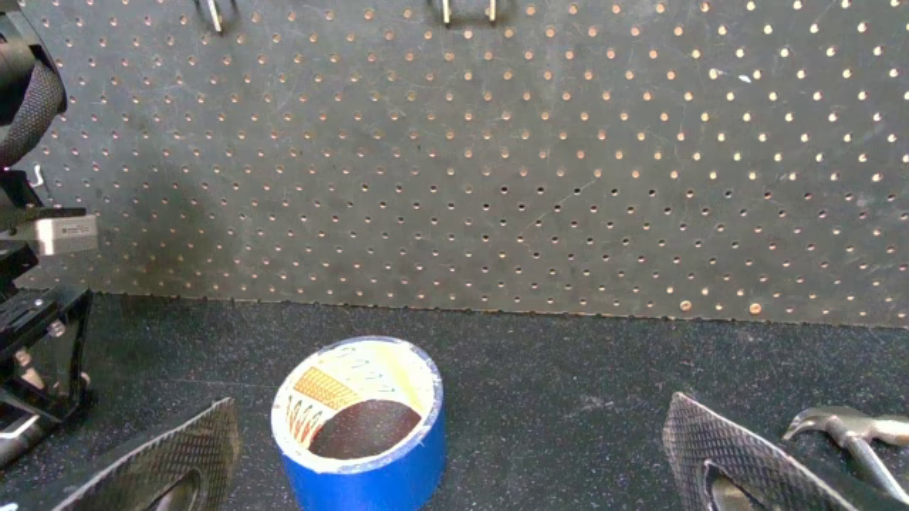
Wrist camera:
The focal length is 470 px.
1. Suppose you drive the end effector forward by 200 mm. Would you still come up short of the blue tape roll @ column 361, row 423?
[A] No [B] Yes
A
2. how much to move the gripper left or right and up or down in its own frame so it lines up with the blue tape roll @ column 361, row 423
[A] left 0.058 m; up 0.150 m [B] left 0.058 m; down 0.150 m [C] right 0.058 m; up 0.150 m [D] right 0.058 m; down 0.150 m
B
